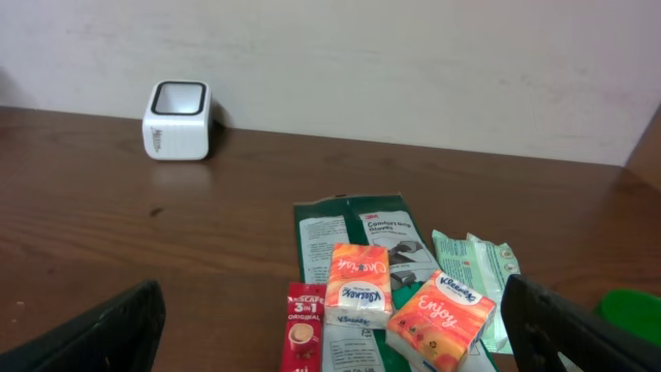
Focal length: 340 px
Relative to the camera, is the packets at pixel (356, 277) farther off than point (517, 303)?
Yes.

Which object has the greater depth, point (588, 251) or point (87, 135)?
Looks like point (87, 135).

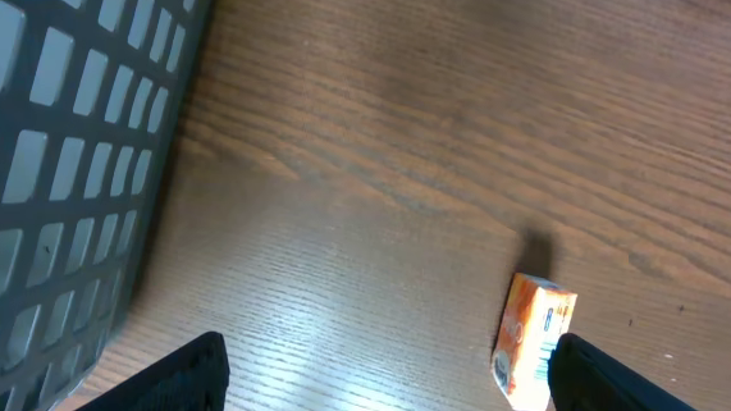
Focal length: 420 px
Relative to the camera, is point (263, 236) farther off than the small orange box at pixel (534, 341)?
Yes.

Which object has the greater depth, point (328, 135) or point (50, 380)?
Looks like point (328, 135).

